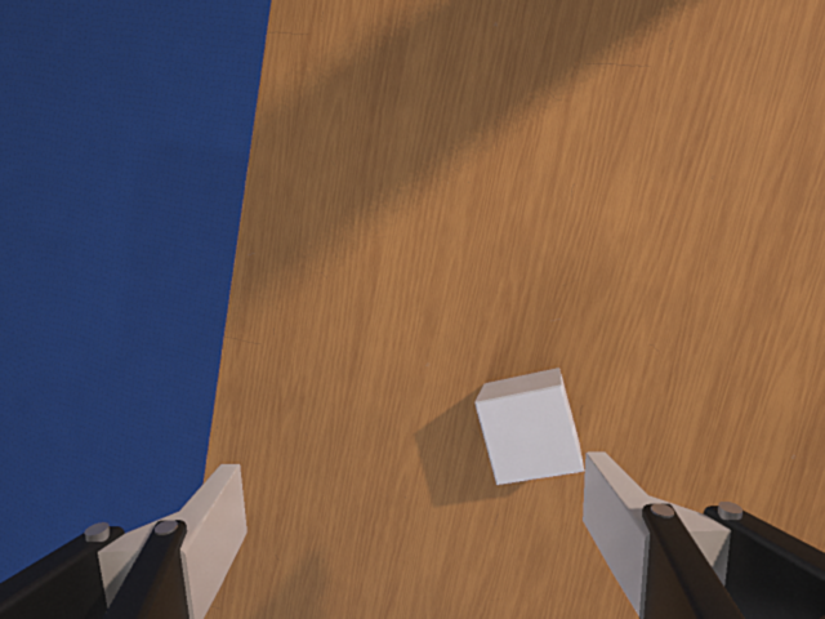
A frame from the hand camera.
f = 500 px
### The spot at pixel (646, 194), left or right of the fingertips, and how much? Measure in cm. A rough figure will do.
Right by 12cm

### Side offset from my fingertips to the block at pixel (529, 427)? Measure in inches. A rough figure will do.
Right by 2in

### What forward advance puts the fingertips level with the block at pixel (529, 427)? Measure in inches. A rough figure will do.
4in

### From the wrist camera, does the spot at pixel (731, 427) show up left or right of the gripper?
Right

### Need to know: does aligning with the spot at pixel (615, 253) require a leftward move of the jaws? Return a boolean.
False

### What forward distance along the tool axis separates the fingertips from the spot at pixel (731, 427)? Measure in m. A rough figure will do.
0.11m

